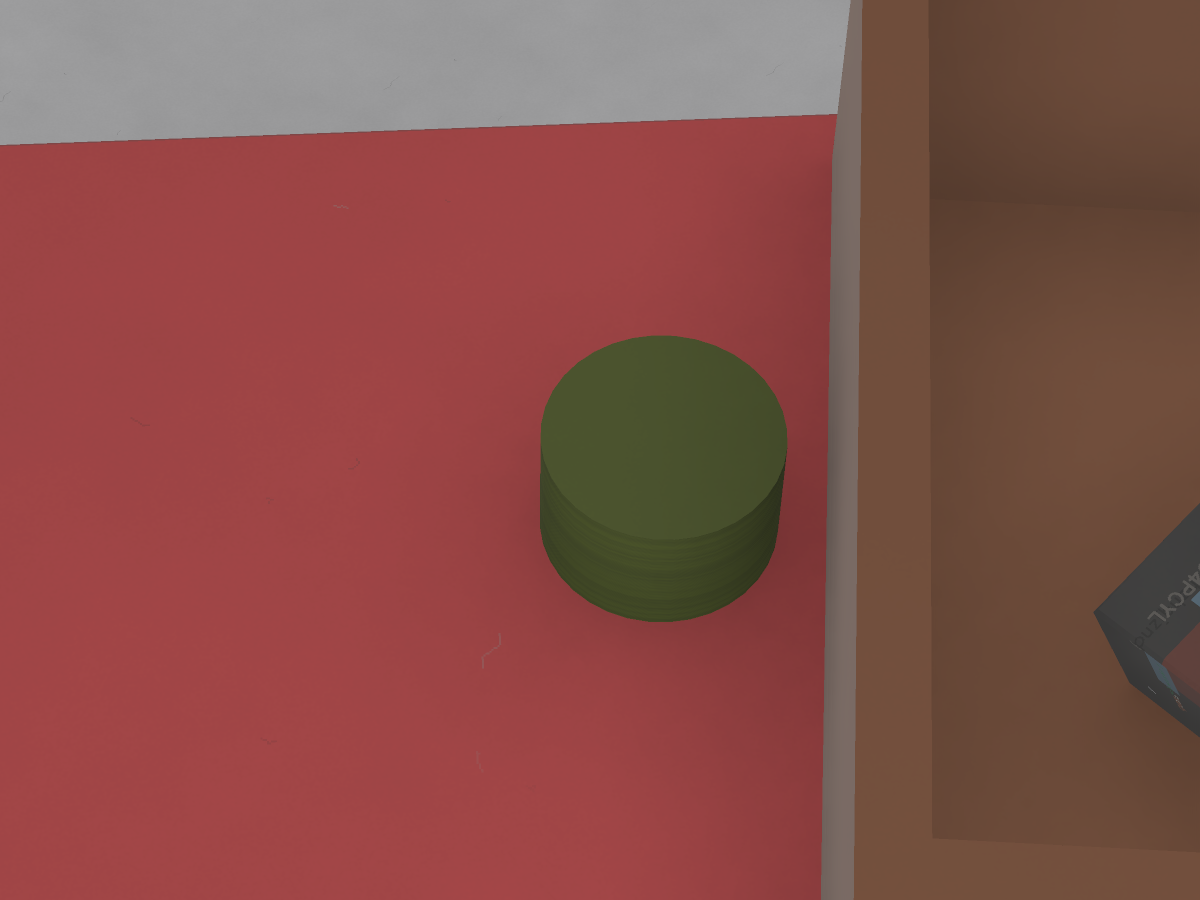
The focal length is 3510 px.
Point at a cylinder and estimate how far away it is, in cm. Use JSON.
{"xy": [661, 477], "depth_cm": 61.1}
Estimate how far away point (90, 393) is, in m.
0.652
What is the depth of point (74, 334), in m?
0.659
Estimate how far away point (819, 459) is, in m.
0.647
